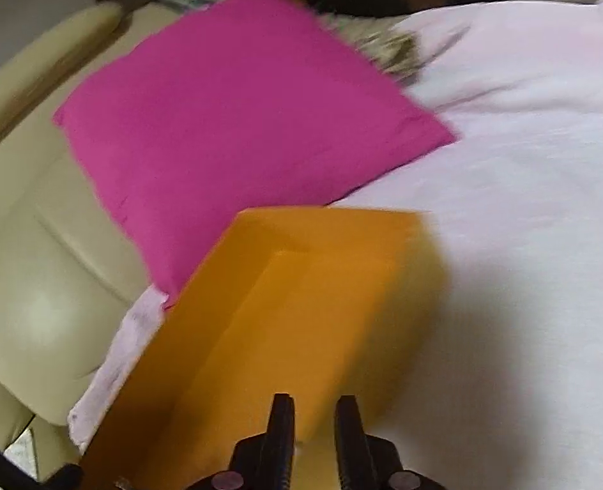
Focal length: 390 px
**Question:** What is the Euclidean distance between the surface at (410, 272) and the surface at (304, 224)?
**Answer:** Close to 0.130 meters.

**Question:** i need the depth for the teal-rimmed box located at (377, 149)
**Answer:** This photo doesn't show any teal-rimmed box.

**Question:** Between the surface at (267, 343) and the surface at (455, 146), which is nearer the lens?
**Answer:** It looks like the surface at (267, 343) is nearer.

